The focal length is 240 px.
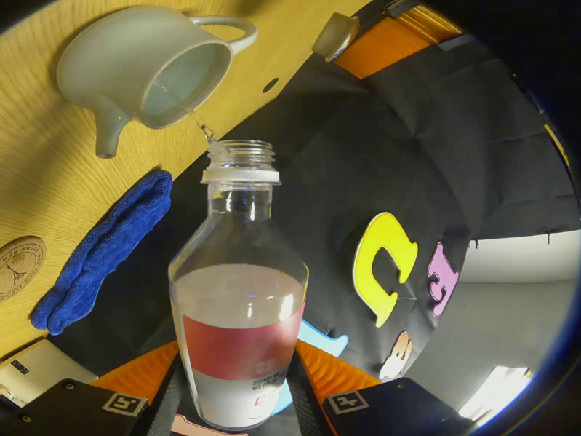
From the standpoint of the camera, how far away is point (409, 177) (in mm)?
726

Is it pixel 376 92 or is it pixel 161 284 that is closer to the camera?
pixel 161 284

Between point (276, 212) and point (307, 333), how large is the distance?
0.330 metres

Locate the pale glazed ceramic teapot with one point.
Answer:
(142, 70)

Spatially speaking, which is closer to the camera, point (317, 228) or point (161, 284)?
point (161, 284)

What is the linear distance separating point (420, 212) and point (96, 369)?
43.89 inches

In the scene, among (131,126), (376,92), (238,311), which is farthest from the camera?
(376,92)

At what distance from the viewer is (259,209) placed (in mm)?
87

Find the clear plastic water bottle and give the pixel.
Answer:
[238, 292]

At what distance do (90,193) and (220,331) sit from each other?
0.261m

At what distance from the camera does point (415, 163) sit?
2.346 ft

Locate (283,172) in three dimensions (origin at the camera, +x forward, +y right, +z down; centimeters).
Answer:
(53.6, -1.2, -12.2)

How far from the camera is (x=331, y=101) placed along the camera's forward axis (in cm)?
61.3

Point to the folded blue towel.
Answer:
[105, 248]

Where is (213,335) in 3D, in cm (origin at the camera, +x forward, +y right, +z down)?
(6.5, -2.4, 4.5)

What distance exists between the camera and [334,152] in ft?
2.066

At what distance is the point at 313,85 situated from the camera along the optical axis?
0.591 metres

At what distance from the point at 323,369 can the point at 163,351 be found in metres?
0.084

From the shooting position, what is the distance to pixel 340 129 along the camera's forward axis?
25.42 inches

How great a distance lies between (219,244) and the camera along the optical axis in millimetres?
79
